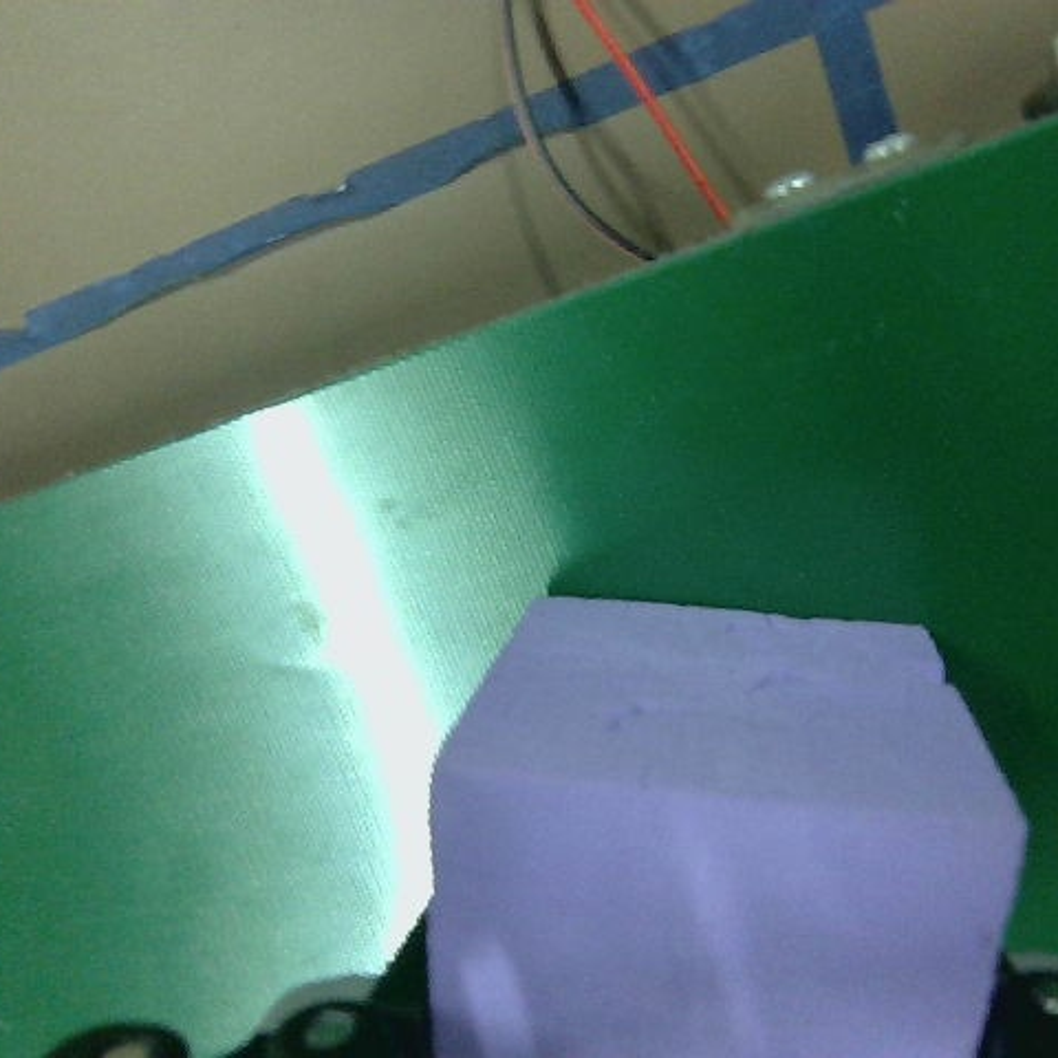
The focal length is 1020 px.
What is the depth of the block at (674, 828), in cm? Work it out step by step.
True size ≈ 6.4 cm
Edge pixels: (433, 828), (1023, 828)
Size in pixels = 1023 - 433 = 590 px
Depth = focal length * true size / size in pixels = 1020 * 6.4 / 590 = 11.1 cm
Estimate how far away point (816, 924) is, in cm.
11.1
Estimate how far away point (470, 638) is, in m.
0.165
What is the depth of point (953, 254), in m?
0.136
